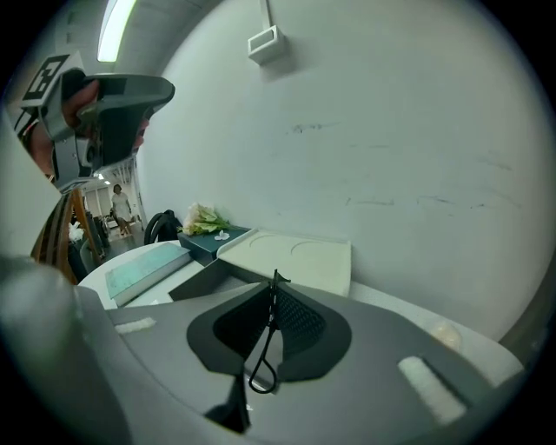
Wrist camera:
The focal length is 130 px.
> How far apart, point to point, are the surface at column 321, row 116 and the surface at column 240, row 219 in centimeters? Format: JSON
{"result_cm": 34.2}
> Depth estimate for the surface at column 338, row 145, please. Give it in centimeters. Format: JSON
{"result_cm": 21.2}
> which is deeper the surface at column 321, row 116 or the surface at column 240, row 219
Format: JSON
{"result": "surface at column 240, row 219"}
